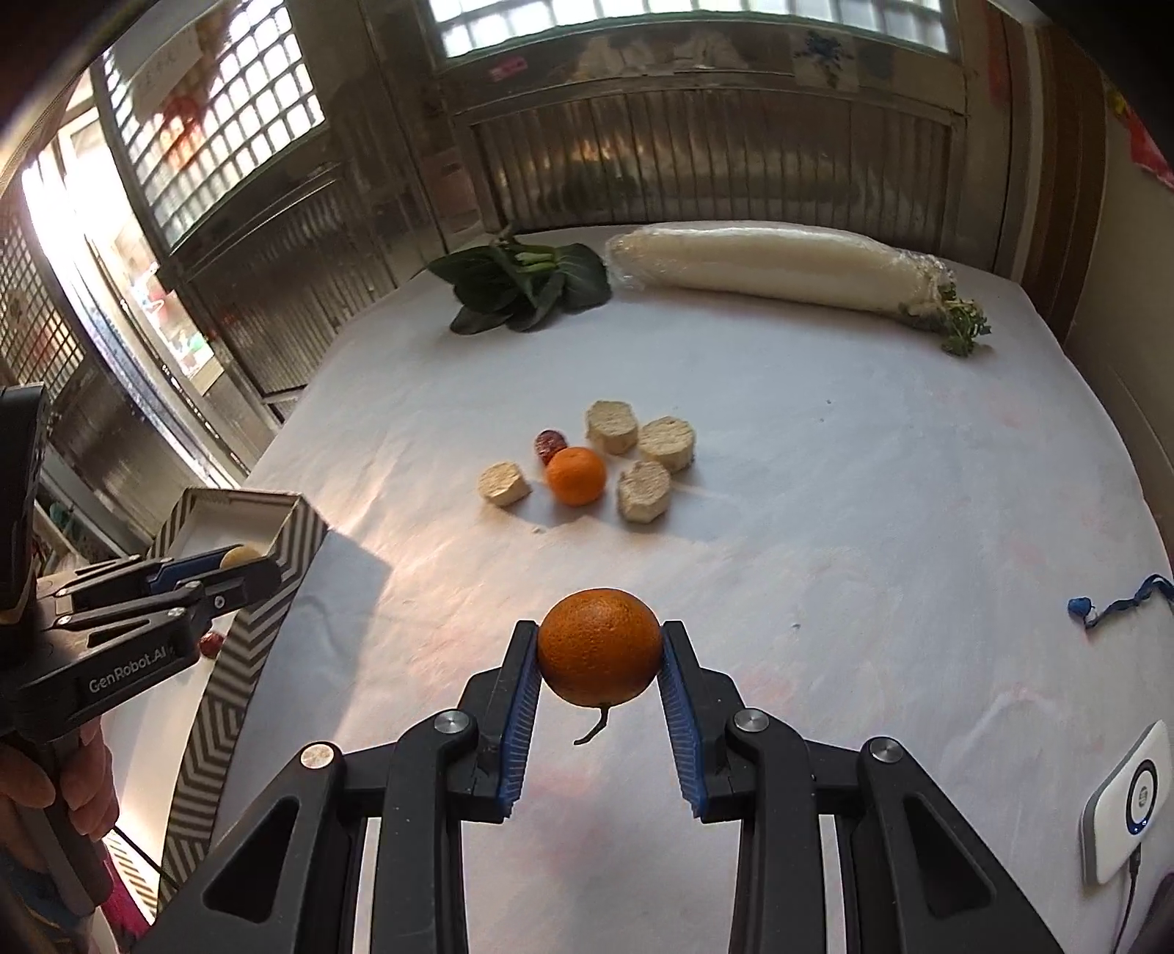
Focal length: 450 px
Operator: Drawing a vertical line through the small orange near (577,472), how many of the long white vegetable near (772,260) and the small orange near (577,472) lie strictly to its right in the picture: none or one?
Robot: One.
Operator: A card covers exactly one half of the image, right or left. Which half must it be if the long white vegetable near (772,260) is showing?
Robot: Left.
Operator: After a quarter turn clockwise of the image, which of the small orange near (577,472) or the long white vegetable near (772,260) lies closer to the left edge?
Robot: The small orange.
